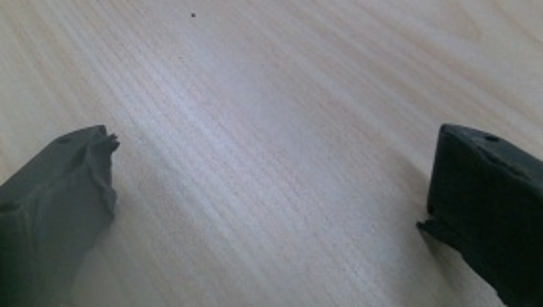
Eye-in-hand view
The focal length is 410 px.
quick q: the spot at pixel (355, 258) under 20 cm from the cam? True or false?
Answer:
True.
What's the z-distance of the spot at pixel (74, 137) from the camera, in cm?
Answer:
8.1 cm.
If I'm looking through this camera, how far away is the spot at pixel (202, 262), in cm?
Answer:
9.9 cm.
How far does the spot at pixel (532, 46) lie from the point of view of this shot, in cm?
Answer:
13.5 cm.
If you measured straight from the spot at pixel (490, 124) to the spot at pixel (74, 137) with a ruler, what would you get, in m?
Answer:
0.110 m.
